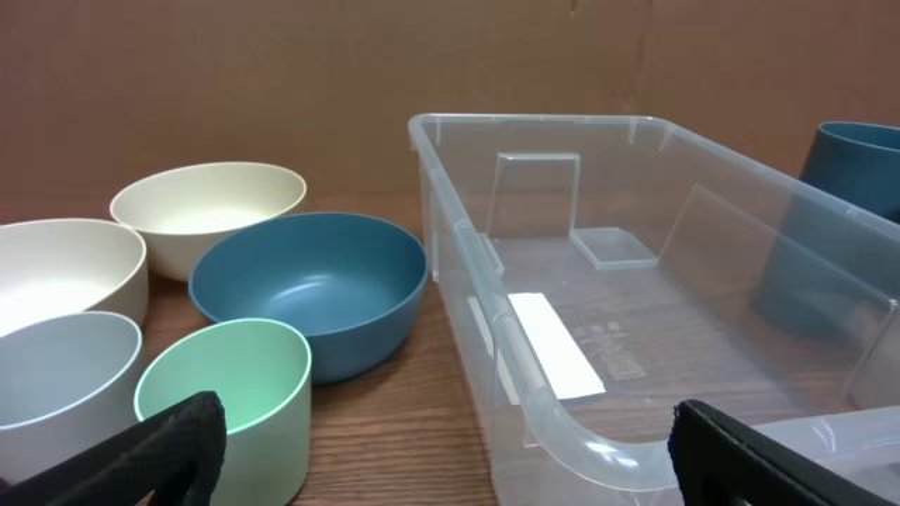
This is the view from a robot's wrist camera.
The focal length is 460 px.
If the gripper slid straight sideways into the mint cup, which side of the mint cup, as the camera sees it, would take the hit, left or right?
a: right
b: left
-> a: right
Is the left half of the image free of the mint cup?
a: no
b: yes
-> a: no
